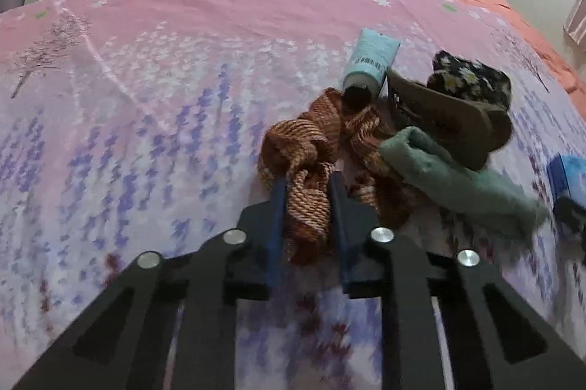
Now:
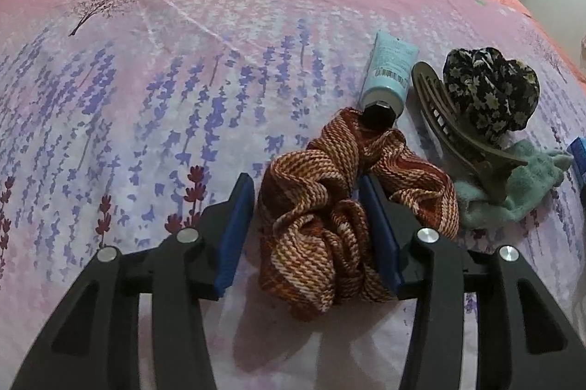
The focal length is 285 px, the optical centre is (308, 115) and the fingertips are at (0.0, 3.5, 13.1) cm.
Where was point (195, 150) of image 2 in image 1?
[109, 235]
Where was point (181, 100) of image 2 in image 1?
[97, 179]
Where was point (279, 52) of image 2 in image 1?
[193, 112]
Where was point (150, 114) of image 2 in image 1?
[70, 195]
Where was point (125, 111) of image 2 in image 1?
[49, 193]
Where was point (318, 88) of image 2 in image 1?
[232, 157]
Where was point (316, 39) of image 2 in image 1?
[237, 90]
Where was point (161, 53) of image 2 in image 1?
[82, 122]
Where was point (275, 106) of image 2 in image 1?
[183, 184]
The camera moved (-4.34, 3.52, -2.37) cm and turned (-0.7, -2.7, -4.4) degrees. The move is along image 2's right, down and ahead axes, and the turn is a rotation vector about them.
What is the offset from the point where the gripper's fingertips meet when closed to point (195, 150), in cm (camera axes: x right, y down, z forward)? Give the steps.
In image 1: (109, 235)
Lens distortion: too large to triangulate
Depth ~ 13.9 cm
Right of the camera ~ -5.9 cm
Down from the camera ~ 1.8 cm
From the fingertips = (right, down, depth) - fingertips = (-5.9, 1.8, 13.9) - (0.0, 3.5, 13.1) = (-5.9, -1.7, 0.8) cm
Between the fingers? no
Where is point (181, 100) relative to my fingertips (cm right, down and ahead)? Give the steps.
In image 1: (97, 179)
Lens distortion: too large to triangulate
Depth ~ 15.8 cm
Right of the camera ~ -7.6 cm
Down from the camera ~ -0.9 cm
From the fingertips = (right, down, depth) - fingertips = (-7.6, -0.9, 15.8) - (0.0, 3.5, 13.1) = (-7.6, -4.4, 2.7) cm
Between the fingers? no
